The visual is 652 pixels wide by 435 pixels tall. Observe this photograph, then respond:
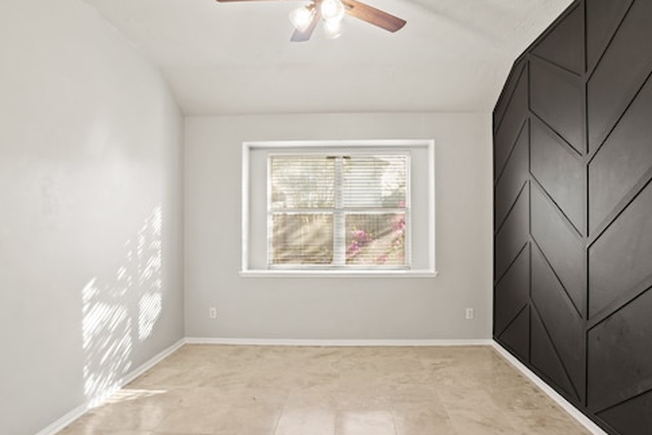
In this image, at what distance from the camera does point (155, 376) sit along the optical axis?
3380 millimetres

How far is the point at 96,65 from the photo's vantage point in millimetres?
2918

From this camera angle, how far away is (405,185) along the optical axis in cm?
458

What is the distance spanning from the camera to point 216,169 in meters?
4.42

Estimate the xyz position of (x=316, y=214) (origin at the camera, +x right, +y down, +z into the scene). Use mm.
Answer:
(-102, -35, 4660)

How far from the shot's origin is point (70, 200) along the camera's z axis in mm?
2622

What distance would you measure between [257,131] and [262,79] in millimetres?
613

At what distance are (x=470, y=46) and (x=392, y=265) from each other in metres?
2.39

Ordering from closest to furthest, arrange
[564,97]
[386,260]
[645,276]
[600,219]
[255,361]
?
[645,276], [600,219], [564,97], [255,361], [386,260]

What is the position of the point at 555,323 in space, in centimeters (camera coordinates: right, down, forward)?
(167, 77, 278)

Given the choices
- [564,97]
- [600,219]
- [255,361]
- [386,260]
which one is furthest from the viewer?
[386,260]

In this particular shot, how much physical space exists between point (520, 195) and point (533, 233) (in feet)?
1.40

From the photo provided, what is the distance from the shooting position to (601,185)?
7.47ft

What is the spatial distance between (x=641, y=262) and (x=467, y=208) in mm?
2304

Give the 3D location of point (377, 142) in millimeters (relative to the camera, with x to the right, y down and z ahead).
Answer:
(577, -826, 4385)

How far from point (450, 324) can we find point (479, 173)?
5.46 ft

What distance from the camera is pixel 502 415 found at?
2.54 m

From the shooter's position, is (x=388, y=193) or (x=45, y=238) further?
(x=388, y=193)

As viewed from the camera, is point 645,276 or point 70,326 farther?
point 70,326

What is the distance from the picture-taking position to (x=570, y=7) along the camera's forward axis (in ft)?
8.75

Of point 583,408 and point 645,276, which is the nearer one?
point 645,276

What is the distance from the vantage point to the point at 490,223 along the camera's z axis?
4.20 meters

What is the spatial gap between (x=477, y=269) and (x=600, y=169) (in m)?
2.08
